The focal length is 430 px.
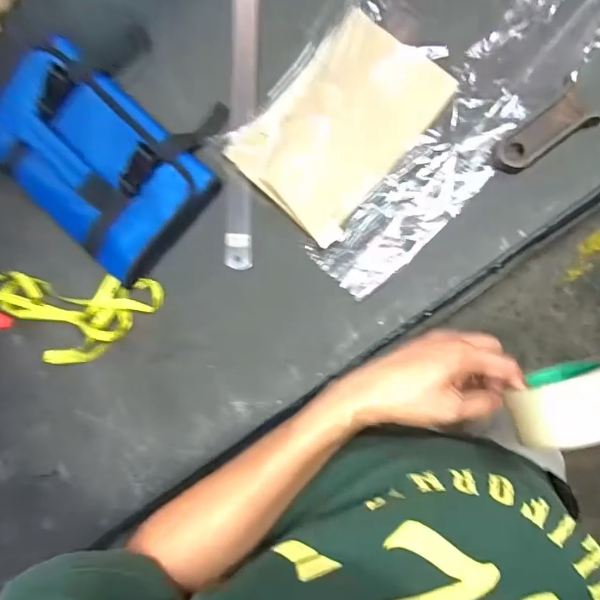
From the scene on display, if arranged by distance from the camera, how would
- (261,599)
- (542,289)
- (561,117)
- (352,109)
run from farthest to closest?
(542,289), (352,109), (561,117), (261,599)

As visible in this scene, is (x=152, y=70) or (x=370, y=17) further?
(x=152, y=70)

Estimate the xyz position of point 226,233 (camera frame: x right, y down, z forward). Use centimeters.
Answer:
(-8.7, -7.9, 57.8)

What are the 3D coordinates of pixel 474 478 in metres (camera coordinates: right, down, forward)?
(0.139, 0.141, 0.312)

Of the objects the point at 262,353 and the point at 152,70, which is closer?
the point at 262,353

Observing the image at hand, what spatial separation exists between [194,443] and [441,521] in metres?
0.358

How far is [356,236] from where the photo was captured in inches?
21.02

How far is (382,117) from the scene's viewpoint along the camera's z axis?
1.806ft

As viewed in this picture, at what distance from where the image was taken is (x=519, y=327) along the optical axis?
125.2cm

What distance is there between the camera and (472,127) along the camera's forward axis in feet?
1.716

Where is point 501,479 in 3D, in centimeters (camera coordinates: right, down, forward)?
(16.1, 14.4, 31.1)

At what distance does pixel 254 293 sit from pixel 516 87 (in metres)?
0.396

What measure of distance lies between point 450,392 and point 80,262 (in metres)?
0.579

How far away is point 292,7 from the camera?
0.603m

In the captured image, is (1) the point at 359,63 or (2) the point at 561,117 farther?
(1) the point at 359,63

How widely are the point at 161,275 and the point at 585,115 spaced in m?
0.528

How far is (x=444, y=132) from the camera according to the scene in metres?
0.532

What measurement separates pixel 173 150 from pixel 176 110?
8.8 centimetres

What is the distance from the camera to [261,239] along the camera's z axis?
563 millimetres

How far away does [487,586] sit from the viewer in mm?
244

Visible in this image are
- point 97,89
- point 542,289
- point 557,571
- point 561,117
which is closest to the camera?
point 557,571

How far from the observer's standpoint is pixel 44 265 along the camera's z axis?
2.216ft

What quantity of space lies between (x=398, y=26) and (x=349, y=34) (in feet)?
0.204
